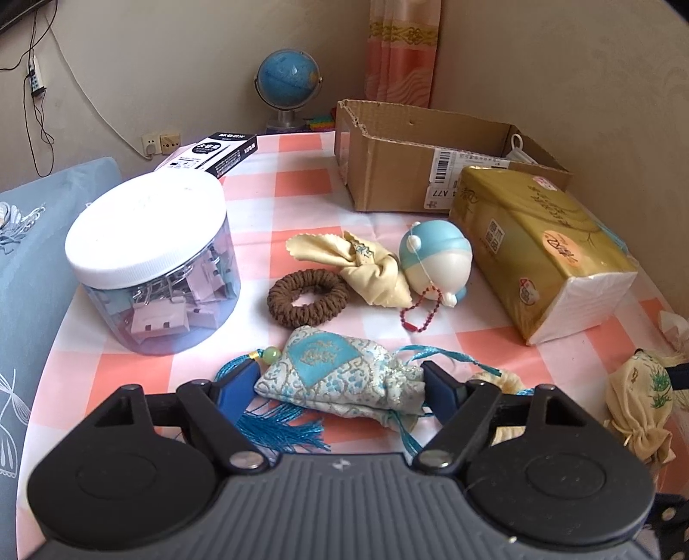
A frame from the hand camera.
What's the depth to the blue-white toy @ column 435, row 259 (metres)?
~0.178 metres
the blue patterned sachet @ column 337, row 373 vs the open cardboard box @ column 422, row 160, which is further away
the open cardboard box
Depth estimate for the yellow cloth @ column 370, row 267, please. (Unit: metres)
~0.186 metres
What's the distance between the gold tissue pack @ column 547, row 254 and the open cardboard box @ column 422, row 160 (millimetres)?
~127 millimetres
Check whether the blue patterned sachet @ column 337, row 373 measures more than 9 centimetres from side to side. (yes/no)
no
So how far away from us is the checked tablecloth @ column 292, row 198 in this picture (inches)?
~11.3 inches
